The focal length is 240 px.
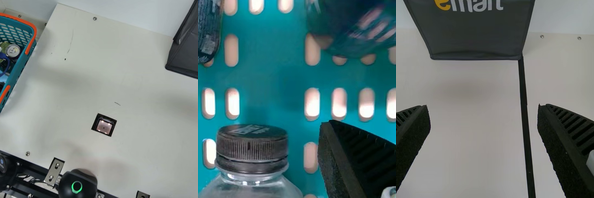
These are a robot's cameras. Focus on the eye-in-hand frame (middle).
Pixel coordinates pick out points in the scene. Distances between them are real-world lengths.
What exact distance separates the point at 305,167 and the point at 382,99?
0.069m

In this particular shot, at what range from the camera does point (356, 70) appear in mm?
169

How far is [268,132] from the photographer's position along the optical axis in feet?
0.430

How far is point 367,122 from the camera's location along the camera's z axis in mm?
172

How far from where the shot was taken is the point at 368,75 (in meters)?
0.169

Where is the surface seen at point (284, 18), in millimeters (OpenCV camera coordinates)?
(-9, -54, 167)

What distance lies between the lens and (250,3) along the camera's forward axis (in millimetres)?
165

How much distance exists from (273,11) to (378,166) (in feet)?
0.400

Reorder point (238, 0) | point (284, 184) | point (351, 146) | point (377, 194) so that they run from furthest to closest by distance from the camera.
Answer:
point (238, 0), point (284, 184), point (351, 146), point (377, 194)

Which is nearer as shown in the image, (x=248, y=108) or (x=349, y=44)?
(x=349, y=44)

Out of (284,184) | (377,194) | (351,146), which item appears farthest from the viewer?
(284,184)

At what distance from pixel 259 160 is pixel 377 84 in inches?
3.81

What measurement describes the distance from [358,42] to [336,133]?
0.136 feet

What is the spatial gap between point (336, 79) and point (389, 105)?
0.039 meters

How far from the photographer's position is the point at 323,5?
0.310 feet

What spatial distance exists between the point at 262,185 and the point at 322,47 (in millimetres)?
91

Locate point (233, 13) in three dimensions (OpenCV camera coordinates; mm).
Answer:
(-44, -59, 166)

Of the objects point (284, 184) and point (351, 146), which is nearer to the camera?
point (351, 146)

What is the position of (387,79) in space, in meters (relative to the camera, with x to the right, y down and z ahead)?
(0.058, -0.013, 0.169)

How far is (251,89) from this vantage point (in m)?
0.170

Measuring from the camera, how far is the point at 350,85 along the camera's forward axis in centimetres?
17.0

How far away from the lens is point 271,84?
0.557ft

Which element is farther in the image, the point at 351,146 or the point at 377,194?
the point at 351,146
